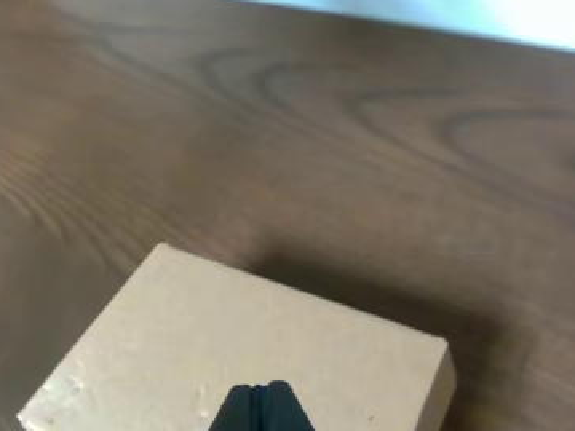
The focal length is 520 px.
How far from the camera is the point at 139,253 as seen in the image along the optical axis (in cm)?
48.0

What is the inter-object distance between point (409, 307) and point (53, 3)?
716 mm

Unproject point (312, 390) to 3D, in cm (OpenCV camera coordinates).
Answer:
(1.2, 9.0, 26.6)

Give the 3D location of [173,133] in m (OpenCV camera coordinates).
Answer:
(-0.122, -0.087, 0.548)

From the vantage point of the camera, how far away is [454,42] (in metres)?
0.490

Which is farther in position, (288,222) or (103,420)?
(288,222)

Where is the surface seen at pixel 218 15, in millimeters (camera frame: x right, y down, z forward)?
(-85, -241, 627)

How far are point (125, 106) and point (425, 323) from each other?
1.374 feet

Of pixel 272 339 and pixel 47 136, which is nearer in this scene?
pixel 272 339

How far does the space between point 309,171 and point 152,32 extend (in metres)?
0.330

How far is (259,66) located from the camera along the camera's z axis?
21.95 inches

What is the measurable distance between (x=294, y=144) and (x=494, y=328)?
236 millimetres

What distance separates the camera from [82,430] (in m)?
0.281

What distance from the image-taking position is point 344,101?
495 millimetres

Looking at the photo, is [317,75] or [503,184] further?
[317,75]

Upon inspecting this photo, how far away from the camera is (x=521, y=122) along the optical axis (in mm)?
426

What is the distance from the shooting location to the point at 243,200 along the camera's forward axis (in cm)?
47.4

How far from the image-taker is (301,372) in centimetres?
27.3

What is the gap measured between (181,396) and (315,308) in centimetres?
8.9

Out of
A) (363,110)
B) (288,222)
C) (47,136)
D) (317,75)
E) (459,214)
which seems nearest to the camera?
(459,214)

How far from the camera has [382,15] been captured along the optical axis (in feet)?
1.750

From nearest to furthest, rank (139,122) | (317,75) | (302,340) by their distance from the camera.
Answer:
1. (302,340)
2. (317,75)
3. (139,122)

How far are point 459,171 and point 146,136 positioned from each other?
1.067 feet
